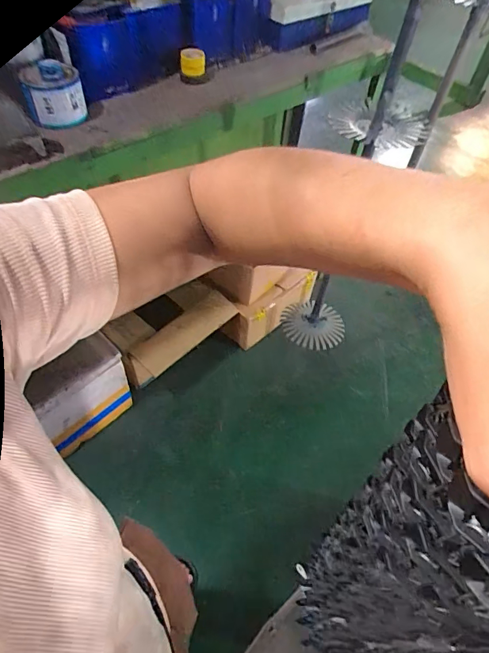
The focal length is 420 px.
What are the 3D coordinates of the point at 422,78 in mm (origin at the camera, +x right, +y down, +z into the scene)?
(471, -657, 1116)

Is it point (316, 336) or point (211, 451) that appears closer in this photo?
point (316, 336)

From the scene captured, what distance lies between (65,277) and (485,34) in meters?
1.22

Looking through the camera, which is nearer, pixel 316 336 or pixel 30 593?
pixel 30 593

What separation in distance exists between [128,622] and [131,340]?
1076 mm

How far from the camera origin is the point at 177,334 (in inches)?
54.81

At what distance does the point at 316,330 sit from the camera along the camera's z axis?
132.4 centimetres

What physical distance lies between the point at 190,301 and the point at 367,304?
27.54 inches

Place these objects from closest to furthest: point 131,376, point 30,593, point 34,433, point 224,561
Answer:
point 30,593 → point 34,433 → point 224,561 → point 131,376

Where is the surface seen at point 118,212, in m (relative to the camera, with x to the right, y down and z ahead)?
(-0.074, -0.067, 0.248)

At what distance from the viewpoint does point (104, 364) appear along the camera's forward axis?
4.217 feet

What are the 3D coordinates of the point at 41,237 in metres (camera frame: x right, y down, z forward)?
(-0.109, -0.048, 0.227)

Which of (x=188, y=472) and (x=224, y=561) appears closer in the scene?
(x=224, y=561)

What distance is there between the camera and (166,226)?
0.26 m

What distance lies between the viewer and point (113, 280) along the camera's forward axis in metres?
0.25

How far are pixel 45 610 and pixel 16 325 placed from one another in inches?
5.69

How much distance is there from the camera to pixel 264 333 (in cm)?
166.8

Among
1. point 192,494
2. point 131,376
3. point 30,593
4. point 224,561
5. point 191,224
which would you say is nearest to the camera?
point 30,593

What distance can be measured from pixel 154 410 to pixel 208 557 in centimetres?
52.0

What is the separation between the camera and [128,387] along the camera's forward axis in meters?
1.44

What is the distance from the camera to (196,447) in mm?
1468

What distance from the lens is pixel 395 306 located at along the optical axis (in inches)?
64.35

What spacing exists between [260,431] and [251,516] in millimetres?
321
